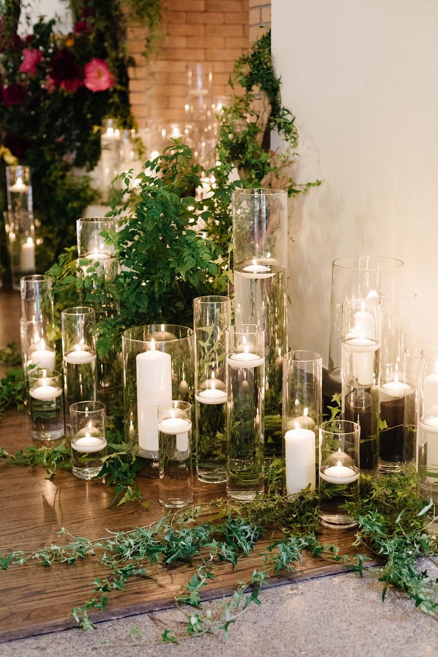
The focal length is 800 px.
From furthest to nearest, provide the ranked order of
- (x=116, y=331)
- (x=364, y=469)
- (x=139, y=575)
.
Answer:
(x=116, y=331) > (x=364, y=469) > (x=139, y=575)

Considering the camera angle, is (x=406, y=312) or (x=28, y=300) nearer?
(x=406, y=312)

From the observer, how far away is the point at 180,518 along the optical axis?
74.9 inches

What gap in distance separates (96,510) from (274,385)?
2.07 feet

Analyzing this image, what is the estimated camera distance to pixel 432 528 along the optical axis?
1834 mm

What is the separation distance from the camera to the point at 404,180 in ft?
7.36

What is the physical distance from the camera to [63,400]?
2.60m

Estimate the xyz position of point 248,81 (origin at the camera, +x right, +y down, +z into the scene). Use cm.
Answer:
(10, -86, 280)

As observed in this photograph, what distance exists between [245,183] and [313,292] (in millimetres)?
498

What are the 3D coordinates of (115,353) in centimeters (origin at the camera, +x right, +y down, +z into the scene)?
(-33, 8, 255)

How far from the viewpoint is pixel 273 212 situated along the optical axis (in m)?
2.28

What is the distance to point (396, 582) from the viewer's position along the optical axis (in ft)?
5.43

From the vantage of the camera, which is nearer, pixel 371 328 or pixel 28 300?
pixel 371 328

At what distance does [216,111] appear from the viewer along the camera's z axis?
170 inches

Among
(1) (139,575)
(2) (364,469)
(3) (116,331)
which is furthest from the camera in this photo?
(3) (116,331)

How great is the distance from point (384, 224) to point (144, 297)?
0.73 meters

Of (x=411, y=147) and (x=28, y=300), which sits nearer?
(x=411, y=147)

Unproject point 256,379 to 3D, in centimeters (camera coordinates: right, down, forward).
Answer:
(9, 13, 198)

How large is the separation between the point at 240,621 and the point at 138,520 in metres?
0.46

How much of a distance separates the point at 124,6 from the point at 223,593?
3874 millimetres

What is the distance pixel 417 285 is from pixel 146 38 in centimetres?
303

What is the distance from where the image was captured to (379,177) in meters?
2.35

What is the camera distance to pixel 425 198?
216 cm
